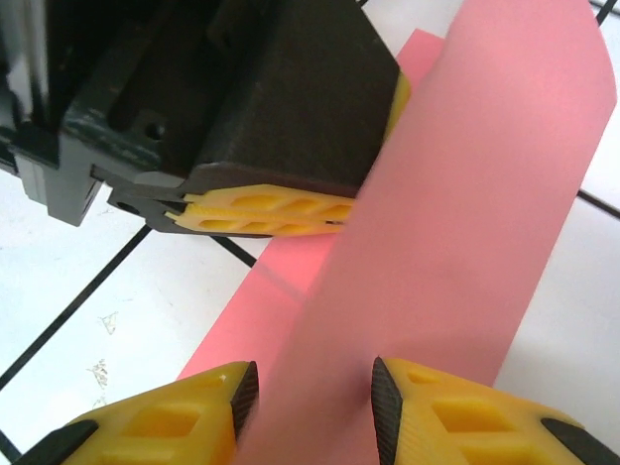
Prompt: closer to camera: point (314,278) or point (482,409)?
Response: point (482,409)

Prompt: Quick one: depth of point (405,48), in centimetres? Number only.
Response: 18.6

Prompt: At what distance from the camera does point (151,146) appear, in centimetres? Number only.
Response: 6.4

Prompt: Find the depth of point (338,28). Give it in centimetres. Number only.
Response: 8.4

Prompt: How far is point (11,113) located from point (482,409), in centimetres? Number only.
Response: 9.9

